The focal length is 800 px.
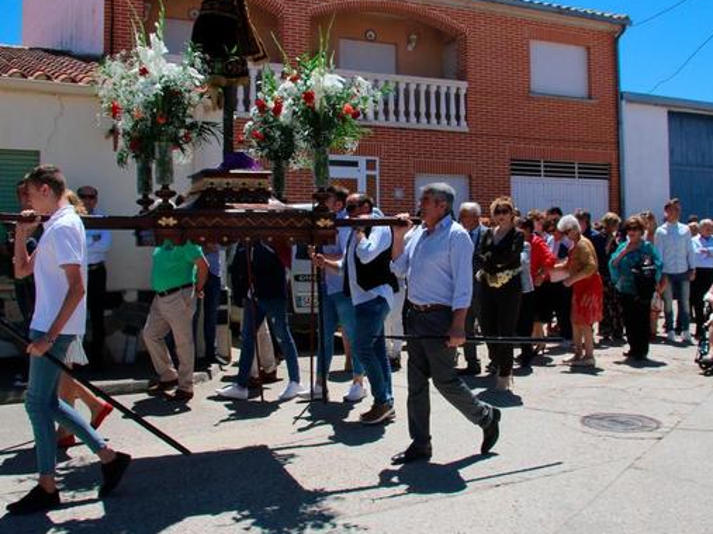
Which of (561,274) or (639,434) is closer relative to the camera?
(639,434)

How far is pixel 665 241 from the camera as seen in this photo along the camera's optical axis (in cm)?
1212

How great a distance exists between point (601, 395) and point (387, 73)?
11.2m

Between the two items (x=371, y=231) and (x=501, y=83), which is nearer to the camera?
(x=371, y=231)

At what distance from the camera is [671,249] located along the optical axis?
12061 mm

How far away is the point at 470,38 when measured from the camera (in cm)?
1720

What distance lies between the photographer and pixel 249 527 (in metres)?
4.66

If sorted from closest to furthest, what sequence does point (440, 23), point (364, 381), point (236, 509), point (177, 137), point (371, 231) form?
point (236, 509), point (177, 137), point (371, 231), point (364, 381), point (440, 23)

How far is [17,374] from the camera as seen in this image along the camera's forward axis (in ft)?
31.0

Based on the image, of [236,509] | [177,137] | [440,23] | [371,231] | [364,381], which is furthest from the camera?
[440,23]

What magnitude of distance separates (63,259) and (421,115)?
40.5 feet

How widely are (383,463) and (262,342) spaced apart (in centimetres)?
312

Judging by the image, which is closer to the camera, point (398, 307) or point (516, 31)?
point (398, 307)

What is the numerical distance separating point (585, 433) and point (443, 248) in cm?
210

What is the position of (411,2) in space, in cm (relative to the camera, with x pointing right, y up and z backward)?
(115, 557, -1674)

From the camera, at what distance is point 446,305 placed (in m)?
5.78

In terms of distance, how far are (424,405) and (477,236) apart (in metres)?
3.65

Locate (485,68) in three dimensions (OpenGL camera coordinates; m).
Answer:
(2.82, 4.34, -17.33)

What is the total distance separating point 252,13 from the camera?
53.8 feet

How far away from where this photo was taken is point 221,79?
6.27 meters

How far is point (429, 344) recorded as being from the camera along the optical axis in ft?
18.8

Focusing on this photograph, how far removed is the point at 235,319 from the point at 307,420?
5.03 meters

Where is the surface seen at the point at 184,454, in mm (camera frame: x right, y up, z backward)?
(-1240, -1360, -5938)
